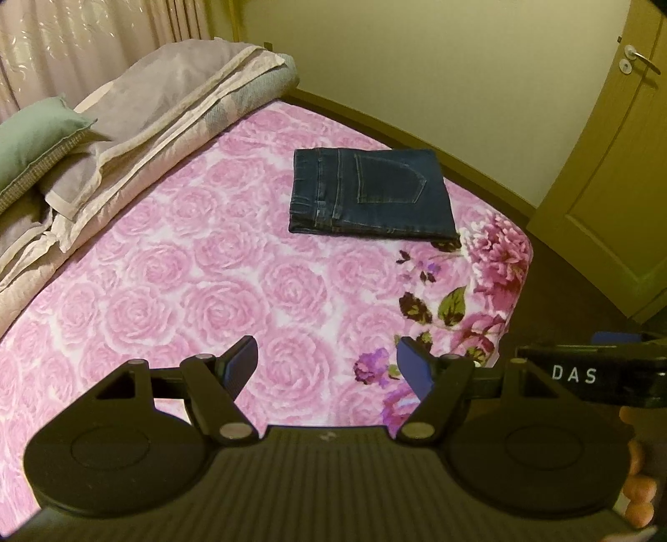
**What's the distance to the point at x=302, y=124 from the camera position? Tell me briefly.**
753 millimetres from the camera.

**I'd like to know how much farther the point at x=309, y=181 is than the point at x=412, y=309 from where the camera is. Tell me briefly.**
About 85 millimetres.

**Estimate the real-world distance between the point at x=412, y=309 and the point at x=375, y=407. Tell me briefly.**
Somewhere around 171 millimetres.

**Is the point at x=359, y=27 farther from the camera than the point at x=266, y=226? Reply YES or NO.**
YES

**How far does the point at x=375, y=407 lie from the point of view of this shot? Tell me briefly.**
Somewhere near 413 millimetres.

**Say the depth of the point at x=322, y=398. Tell me briefly.**
Roughly 421 millimetres from the viewpoint.

**Quick check: how far is the point at x=266, y=226 from the point at x=322, y=398? Tell me briefly.**
Close to 335 millimetres.

